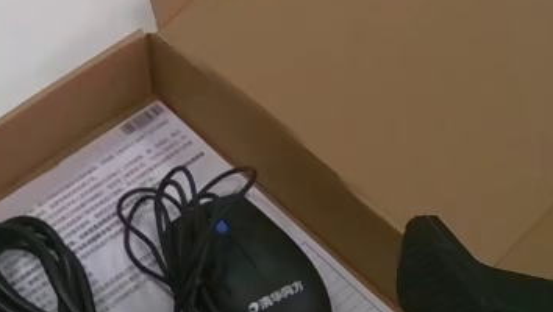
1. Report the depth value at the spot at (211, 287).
It's roughly 32.0 centimeters from the lens.
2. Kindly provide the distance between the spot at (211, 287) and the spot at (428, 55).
roughly 16.6 centimeters
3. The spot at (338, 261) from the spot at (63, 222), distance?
Straight line: 15.2 centimeters.
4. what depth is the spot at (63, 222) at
Estimated at 37.1 centimeters.
